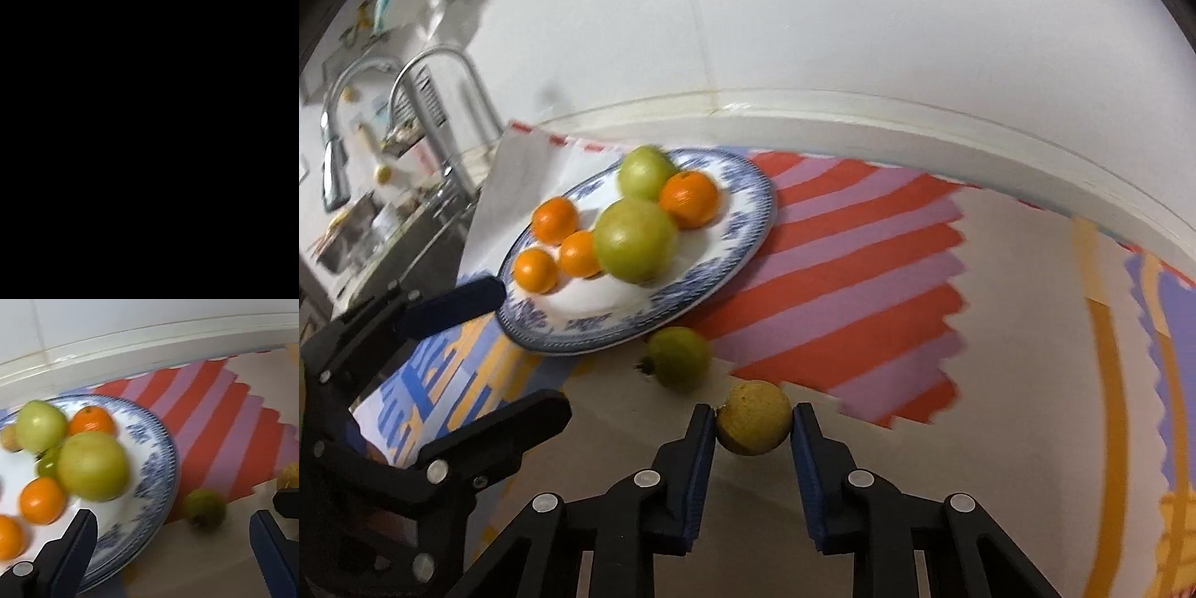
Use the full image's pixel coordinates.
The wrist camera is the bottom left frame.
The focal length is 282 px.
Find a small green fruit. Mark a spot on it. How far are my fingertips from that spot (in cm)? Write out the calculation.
Where the fingertips would meet: pixel (172, 515), depth ~ 13.1 cm
Small green fruit: pixel (205, 508), depth ~ 16.4 cm
Forward = object depth - fingertip depth = 16.4 - 13.1 = 3.3 cm
Right of the fingertips ~ 1.9 cm
Down from the fingertips ~ 0.5 cm
Straight-line distance = sqrt(forward**2 + right**2 + down**2) = sqrt(3.3**2 + 1.9**2 + 0.5**2) = 3.8 cm
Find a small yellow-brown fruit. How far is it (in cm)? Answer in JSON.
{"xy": [294, 475], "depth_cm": 15.9}
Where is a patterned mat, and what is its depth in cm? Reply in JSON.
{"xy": [245, 415], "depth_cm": 26.8}
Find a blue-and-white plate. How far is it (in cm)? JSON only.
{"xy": [149, 447], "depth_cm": 22.4}
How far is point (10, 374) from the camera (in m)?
0.275
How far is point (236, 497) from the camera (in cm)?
19.5
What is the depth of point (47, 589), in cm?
6.6
